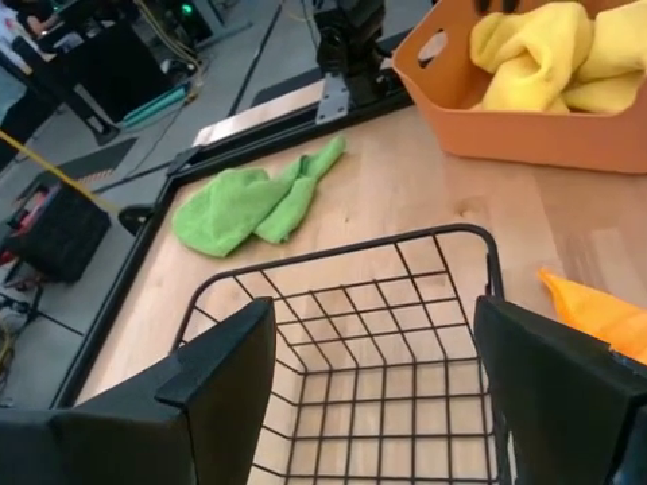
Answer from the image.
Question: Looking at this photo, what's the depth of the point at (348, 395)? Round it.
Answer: ~37 cm

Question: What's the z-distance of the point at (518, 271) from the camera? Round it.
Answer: ~37 cm

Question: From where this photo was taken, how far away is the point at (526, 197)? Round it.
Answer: ~42 cm

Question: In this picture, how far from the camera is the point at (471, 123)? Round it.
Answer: ~44 cm

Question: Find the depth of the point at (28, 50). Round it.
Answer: ~436 cm

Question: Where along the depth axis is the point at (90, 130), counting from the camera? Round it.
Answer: ~506 cm

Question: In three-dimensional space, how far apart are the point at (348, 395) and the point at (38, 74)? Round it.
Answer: ~538 cm

